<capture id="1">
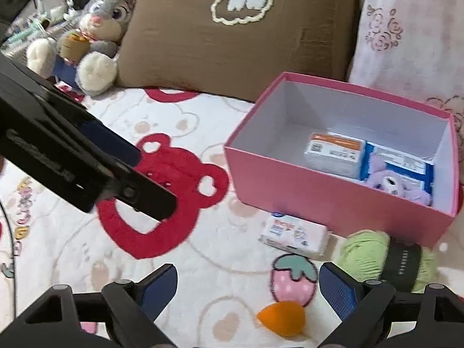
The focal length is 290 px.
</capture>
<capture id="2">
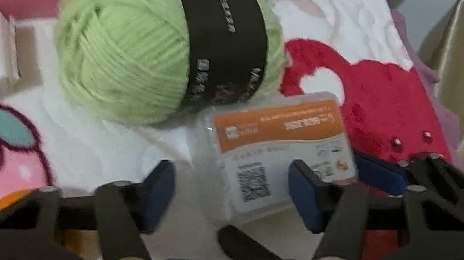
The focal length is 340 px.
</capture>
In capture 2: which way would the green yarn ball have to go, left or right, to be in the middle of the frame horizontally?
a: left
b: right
b
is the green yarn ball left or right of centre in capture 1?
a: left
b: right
b
